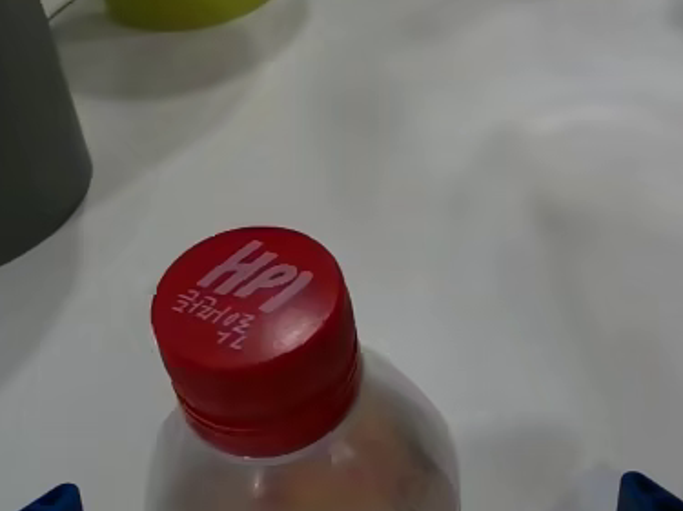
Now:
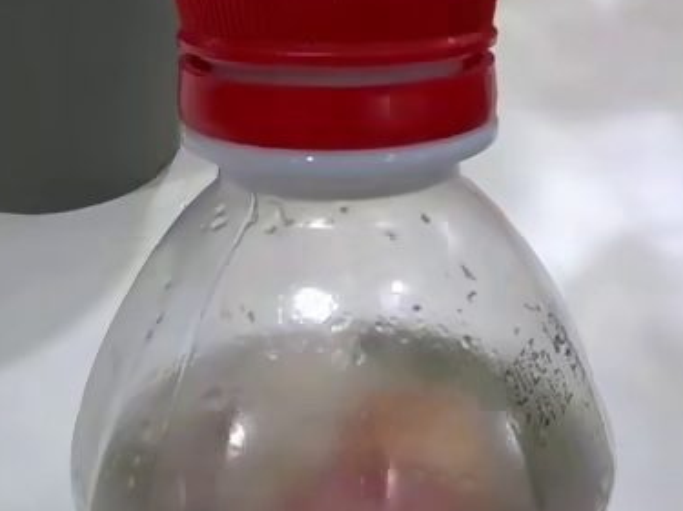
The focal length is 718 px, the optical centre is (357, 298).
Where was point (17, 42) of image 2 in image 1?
out of view
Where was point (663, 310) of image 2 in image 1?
[537, 181]
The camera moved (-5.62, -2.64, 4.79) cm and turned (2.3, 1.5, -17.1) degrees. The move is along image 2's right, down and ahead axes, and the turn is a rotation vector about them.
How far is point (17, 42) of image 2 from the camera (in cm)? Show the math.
In image 1: out of view, so can't triangulate
Estimated depth ≈ 28.3 cm
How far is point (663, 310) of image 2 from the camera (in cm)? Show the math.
In image 1: (537, 181)
Lens distortion: small
Without the rotation = (537, 181) rotated by (-2.3, -1.5, 17.1) degrees = (539, 265)
Disparity in x = 539 - 663 = -124 px
Pixels from centre = 539 - 357 = 182 px
Depth = (focal length · move right - pixels from centre · move ahead) / disparity = (718 · (-5.62) - 182 · 4.79) / (-124) = (-4035.16 - 871.78) / (-124) = -4906.94 / (-124) = 39.6 cm
